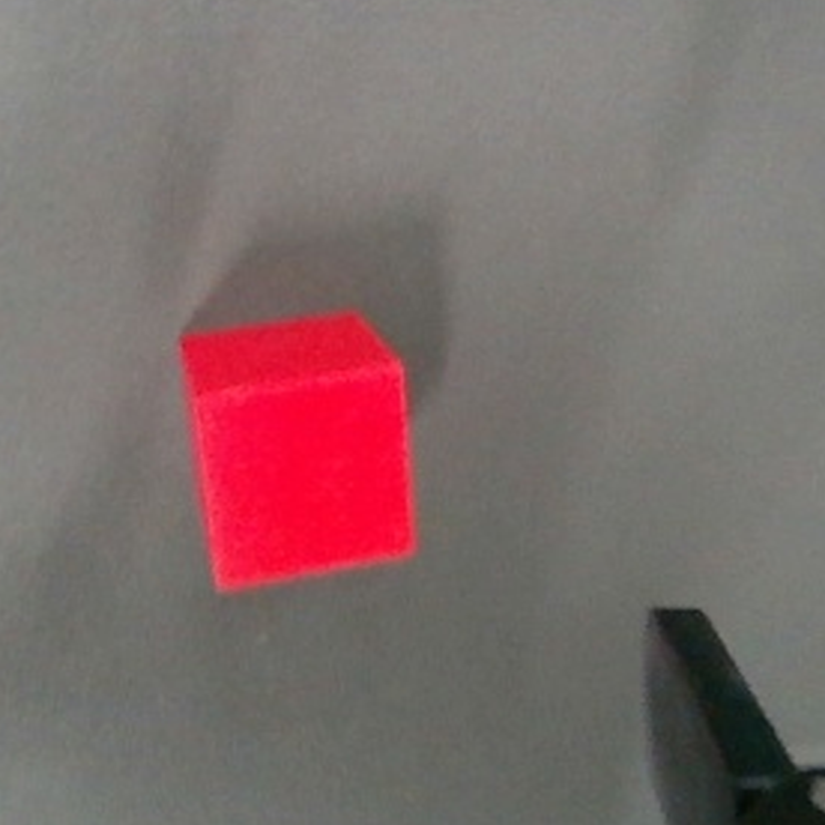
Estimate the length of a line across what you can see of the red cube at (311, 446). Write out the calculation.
Physical span ≈ 3.2 cm
Edge pixels: (199, 463), (403, 434)
Span in pixels = √((403 − 199)² + (463 − 434)²) = 206 px
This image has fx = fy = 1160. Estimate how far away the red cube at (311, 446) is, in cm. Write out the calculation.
Distance = focal length × physical span / span in pixels = 1160 × 3.2 / 206 = 18.0 cm
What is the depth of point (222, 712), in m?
0.229
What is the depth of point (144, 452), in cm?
21.5
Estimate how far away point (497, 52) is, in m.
0.217
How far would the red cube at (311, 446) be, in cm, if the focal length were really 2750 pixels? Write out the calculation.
Distance = focal length × physical span / span in pixels = 2750 × 3.2 / 206 = 42.7 cm
